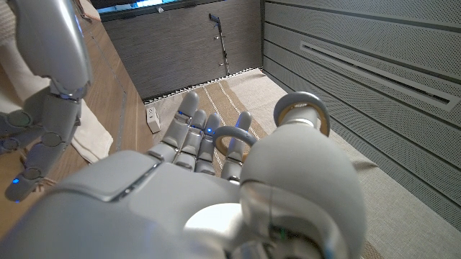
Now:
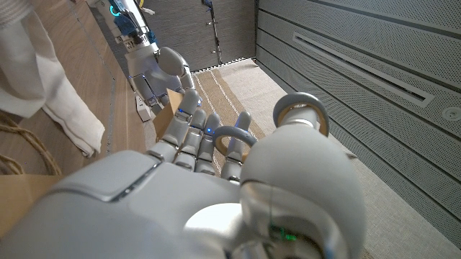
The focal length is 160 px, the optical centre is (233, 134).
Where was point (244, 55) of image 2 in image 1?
[251, 65]
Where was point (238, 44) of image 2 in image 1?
[246, 55]
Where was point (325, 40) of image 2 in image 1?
[334, 47]
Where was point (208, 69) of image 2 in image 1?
[216, 80]
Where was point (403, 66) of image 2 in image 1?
[421, 68]
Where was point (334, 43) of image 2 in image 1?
[343, 49]
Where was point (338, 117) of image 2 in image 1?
[352, 124]
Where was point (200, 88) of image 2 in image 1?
[208, 99]
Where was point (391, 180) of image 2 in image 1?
[417, 192]
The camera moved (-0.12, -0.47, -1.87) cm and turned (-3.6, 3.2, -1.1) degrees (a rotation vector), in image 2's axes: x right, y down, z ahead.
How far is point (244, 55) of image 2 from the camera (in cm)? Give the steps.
Match in image 1: (251, 65)
Lens distortion: small, but non-square pixels can throw off triangulation
Depth by eye ≈ 234.5 cm
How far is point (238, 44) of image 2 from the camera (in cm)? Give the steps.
Match in image 1: (246, 55)
Lens distortion: small, but non-square pixels can throw off triangulation
Depth by eye ≈ 221.5 cm
